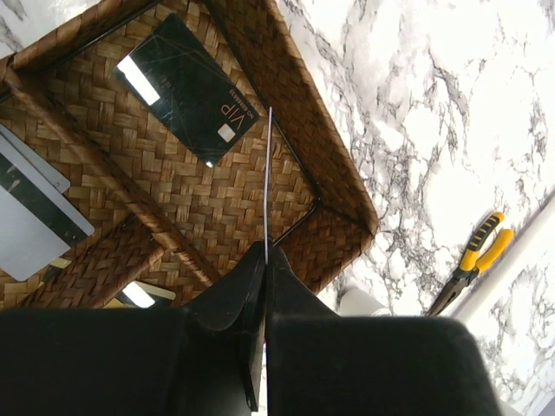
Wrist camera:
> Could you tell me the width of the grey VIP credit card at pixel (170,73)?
5.3 cm
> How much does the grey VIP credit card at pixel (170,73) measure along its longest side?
8.4 cm
